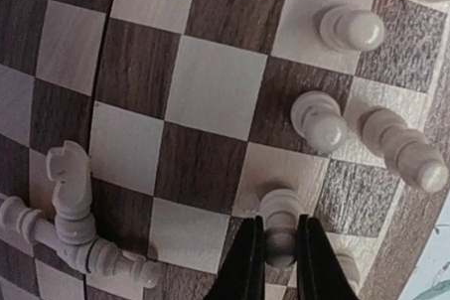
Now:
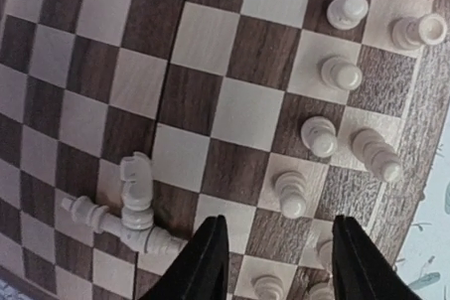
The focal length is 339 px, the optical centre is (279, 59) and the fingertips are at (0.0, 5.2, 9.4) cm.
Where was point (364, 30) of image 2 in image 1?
out of view
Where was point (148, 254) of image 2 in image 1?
[93, 274]
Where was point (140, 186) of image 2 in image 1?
[72, 188]
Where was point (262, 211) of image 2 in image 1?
[239, 220]
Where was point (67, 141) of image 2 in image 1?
out of view
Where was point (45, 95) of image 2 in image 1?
out of view
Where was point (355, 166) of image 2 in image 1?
[364, 160]
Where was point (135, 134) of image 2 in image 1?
[68, 116]
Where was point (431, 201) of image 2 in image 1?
out of view
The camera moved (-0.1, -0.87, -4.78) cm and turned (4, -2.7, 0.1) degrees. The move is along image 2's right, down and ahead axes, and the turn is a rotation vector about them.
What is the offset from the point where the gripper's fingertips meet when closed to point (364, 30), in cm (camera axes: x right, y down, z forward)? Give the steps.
Same point in image 1: out of view, so can't triangulate
Depth ≈ 15.9 cm
Right of the camera = (x - centre x) * depth / focal length = (364 - 279) * 15.9 / 339 = 4.0 cm
Down from the camera = (y - centre y) * depth / focal length = (30 - 59) * 15.9 / 339 = -1.4 cm
From the fingertips = (right, down, depth) - fingertips = (4.0, -1.4, 15.9) - (0.0, 5.2, 9.4) = (4.0, -6.6, 6.5) cm
Is that point where the fingertips would close? no
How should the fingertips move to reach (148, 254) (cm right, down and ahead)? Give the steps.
Same point in image 1: (93, 274)
Lens distortion: too large to triangulate
Depth ≈ 16.0 cm
Right of the camera ≈ -7.4 cm
Down from the camera ≈ 11.0 cm
From the fingertips = (right, down, depth) - fingertips = (-7.4, 11.0, 16.0) - (0.0, 5.2, 9.4) = (-7.4, 5.8, 6.6) cm
Is that point where the fingertips would close? no
